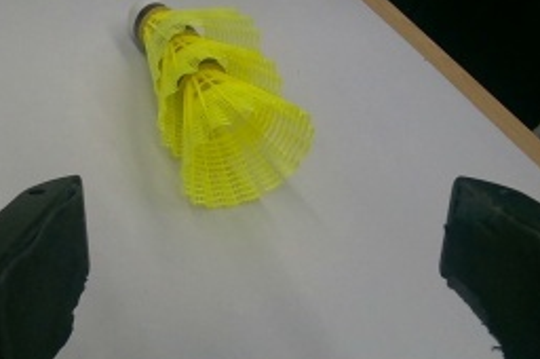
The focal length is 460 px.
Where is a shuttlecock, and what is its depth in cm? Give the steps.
Pixel: (237, 134)
Opposite edges: (187, 11), (262, 192)
Size in pixels = √((262 - 187)² + (192 - 11)²) = 196 px
Real size ≈ 9.8 cm
Distance from the camera = focal length × real size / size in pixels = 460 × 9.8 / 196 = 23.0 cm
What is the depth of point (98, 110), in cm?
23.1
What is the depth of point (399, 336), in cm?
21.3
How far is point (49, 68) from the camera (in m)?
0.237
